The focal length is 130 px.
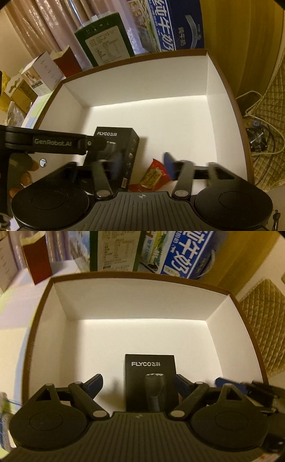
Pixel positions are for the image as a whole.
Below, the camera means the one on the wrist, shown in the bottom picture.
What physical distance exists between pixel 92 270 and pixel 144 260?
0.690 ft

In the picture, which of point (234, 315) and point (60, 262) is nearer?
point (234, 315)

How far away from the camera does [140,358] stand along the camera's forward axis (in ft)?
0.652

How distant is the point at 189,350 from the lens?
0.277 meters

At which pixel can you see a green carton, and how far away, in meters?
(113, 249), 0.219 meters

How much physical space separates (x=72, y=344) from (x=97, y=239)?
207mm

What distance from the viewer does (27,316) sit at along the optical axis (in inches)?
9.31

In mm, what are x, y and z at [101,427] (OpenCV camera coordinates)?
(-17, 38, 49)

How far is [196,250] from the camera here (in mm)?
226

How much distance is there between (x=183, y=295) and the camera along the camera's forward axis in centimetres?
22.9

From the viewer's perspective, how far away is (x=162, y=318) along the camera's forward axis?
0.957 feet

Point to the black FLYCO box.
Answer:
[150, 378]

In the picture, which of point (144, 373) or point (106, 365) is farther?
point (106, 365)

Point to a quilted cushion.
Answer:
(263, 323)

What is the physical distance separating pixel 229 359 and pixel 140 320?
21.9 cm

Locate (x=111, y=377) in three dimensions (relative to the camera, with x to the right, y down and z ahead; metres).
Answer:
(-0.049, 0.057, 0.223)

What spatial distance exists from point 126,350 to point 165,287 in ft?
0.441

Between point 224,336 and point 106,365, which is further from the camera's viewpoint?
point 224,336

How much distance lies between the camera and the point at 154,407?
171 millimetres

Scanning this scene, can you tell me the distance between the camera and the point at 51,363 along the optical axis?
6.39 inches

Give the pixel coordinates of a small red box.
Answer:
(35, 261)

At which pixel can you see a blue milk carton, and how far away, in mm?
(187, 252), 248 mm
